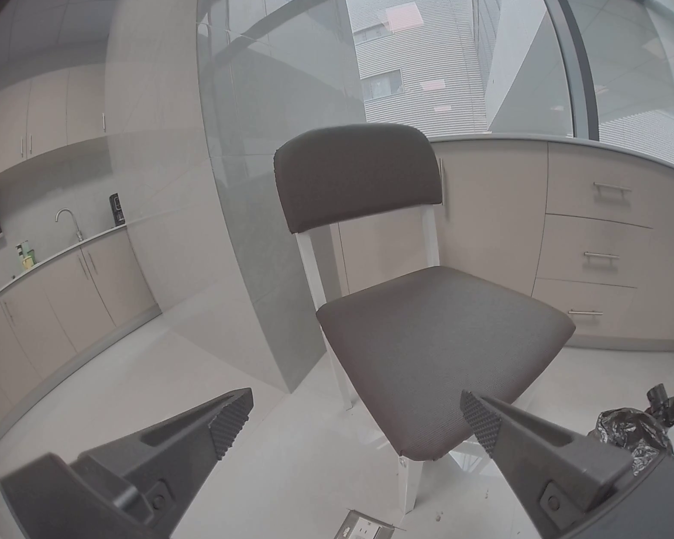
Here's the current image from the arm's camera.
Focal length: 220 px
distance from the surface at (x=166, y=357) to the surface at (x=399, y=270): 137.1 centimeters.
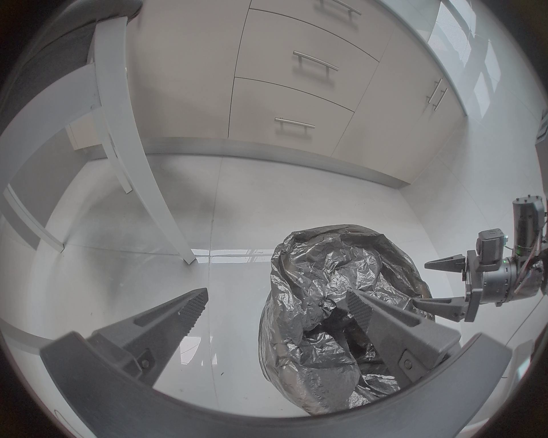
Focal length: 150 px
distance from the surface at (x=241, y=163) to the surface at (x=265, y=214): 29.3 centimeters.
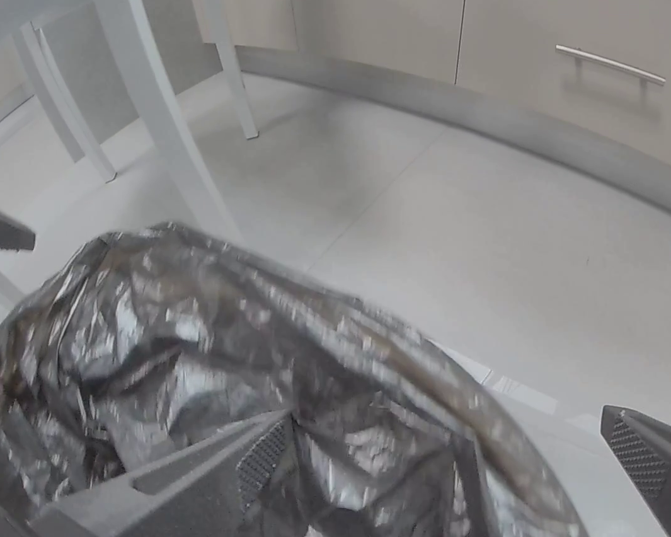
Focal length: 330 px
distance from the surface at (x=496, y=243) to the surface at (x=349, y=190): 24.5 centimeters.
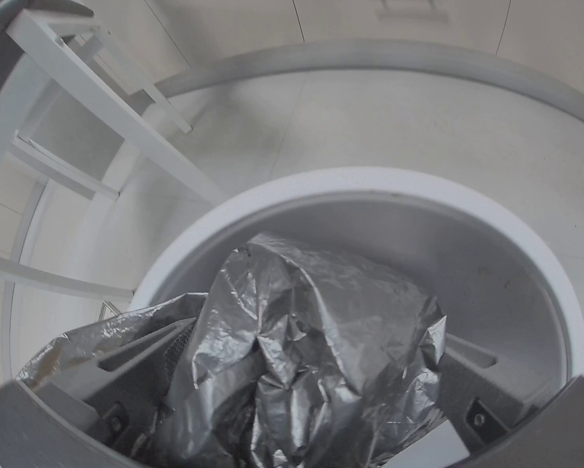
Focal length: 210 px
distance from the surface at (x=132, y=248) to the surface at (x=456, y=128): 81.0 centimeters.
